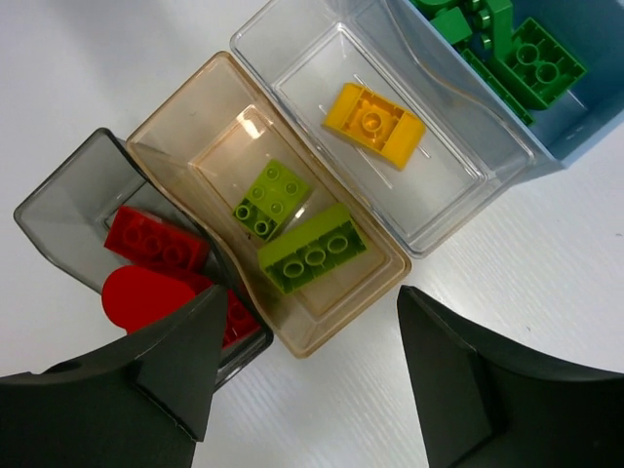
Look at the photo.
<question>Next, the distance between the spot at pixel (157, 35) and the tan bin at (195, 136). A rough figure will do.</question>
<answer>4 in</answer>
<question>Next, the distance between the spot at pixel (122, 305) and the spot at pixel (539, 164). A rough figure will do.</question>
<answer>10 in</answer>
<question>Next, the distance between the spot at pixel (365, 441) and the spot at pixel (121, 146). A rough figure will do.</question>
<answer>10 in</answer>
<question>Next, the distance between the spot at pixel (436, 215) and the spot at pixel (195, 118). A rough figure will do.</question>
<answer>7 in</answer>
